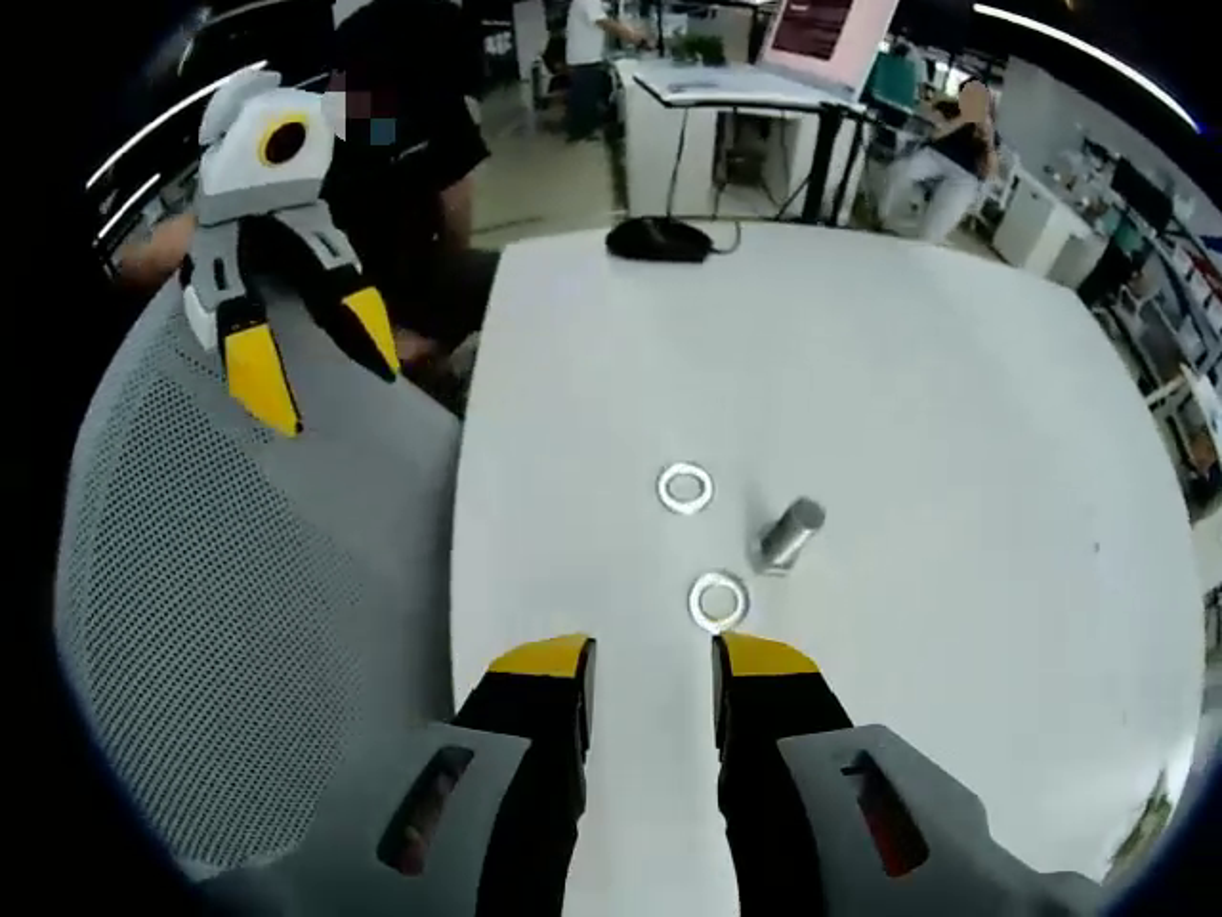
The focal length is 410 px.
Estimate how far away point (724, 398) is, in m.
0.29
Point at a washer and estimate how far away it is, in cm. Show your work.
Pixel: (680, 469)
Opposite edges: (657, 489), (713, 489)
Span in the image = 713 - 657 = 56 px
Actual span: about 3.6 cm
Distance from the camera = focal length * actual span / span in the image = 410 * 3.6 / 56 = 26.4 cm
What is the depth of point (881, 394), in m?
0.29
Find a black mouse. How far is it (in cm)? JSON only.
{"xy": [642, 237], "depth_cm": 37.1}
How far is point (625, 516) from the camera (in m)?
0.25
